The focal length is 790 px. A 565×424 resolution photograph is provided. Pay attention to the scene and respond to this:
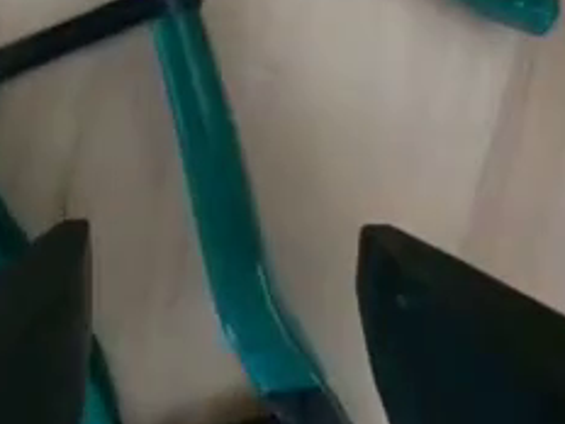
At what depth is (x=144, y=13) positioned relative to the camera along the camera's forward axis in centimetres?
11.9

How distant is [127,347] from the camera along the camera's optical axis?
0.430 feet

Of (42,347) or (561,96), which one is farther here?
(561,96)

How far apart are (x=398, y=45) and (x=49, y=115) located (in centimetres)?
5.8

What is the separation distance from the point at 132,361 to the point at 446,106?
67 mm

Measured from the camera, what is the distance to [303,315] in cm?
13.5

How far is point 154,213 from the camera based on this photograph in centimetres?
12.7

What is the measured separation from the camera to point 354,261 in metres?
0.14

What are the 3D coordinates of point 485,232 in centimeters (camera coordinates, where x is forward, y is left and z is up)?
(13.9, -3.3, -0.3)

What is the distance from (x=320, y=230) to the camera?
0.437ft

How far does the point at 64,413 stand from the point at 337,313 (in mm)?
59

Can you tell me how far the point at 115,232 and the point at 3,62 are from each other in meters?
0.03

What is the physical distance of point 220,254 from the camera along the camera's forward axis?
12.7 centimetres

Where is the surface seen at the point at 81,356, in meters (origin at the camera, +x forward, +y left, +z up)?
(0.096, 0.025, -0.018)

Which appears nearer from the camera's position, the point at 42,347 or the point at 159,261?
the point at 42,347

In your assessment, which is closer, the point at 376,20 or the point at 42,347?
the point at 42,347

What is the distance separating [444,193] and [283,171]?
0.03 meters

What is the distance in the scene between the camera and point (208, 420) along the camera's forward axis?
13.7 centimetres

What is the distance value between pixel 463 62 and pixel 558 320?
6.1 centimetres

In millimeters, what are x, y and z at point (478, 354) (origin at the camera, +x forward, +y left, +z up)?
(80, -18, -13)

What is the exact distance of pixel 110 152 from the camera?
124mm
